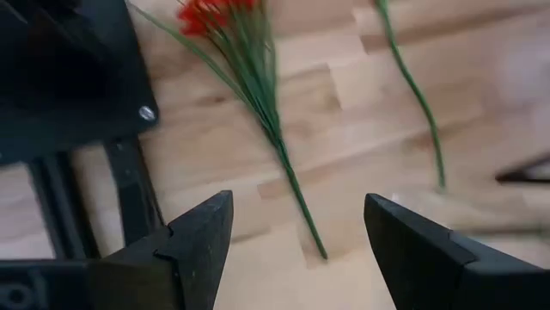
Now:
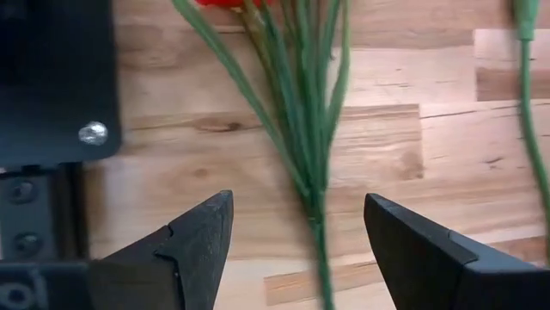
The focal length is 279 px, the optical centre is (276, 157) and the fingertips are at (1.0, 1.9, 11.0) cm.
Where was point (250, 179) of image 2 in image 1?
[235, 128]
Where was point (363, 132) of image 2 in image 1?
[295, 86]
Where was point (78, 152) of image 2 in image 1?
[138, 126]
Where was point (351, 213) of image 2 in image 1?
[299, 137]
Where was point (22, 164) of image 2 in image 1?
[109, 135]
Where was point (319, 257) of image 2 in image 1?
[287, 168]
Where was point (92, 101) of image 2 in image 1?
[139, 94]
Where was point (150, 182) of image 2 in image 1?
[180, 140]
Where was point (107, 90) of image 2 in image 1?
[148, 89]
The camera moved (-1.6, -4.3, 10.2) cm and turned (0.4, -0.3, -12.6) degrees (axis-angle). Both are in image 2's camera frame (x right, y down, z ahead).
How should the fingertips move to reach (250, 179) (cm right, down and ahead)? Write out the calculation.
Same point in image 1: (235, 128)
Lens distortion: small
With the camera's turn undone = (235, 128) rotated by (-0.4, 0.3, 12.6) degrees = (244, 122)
Shift in y = 122 - 179 = -57 px
Pixels from centre = 122 - 157 = -35 px
Depth = (focal length * move down - pixels from centre * move ahead) / shift = (279 * (-4.3) - (-35) * 10.2) / (-57) = (-1199.7 - (-357)) / (-57) = -842.7 / (-57) = 14.8 cm
Right of the camera = (x - centre x) * depth / focal length = (250 - 276) * 14.8 / 279 = -1.4 cm
Down from the camera = (y - centre y) * depth / focal length = (179 - 157) * 14.8 / 279 = 1.2 cm
Offset = (right, down, depth) - fingertips = (-1.4, 1.2, 14.8) - (1.0, 1.9, 11.0) = (-2.4, -0.7, 3.8) cm
Is that point where the fingertips would close? no
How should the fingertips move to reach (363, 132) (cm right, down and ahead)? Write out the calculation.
Same point in image 1: (295, 86)
Lens distortion: small
With the camera's turn undone = (295, 86) rotated by (-0.4, 0.3, 12.6) degrees = (311, 94)
Shift in x = 311 - 363 = -52 px
Pixels from centre = 311 - 276 = 35 px
Depth = (focal length * move right - pixels from centre * move ahead) / shift = (279 * (-1.6) - 35 * 10.2) / (-52) = (-446.4 - 357) / (-52) = -803.4 / (-52) = 15.4 cm
Right of the camera = (x - centre x) * depth / focal length = (363 - 276) * 15.4 / 279 = 4.8 cm
Down from the camera = (y - centre y) * depth / focal length = (132 - 157) * 15.4 / 279 = -1.4 cm
Offset = (right, down, depth) - fingertips = (4.8, -1.4, 15.4) - (1.0, 1.9, 11.0) = (3.8, -3.3, 4.4) cm
Is that point where the fingertips would close? no
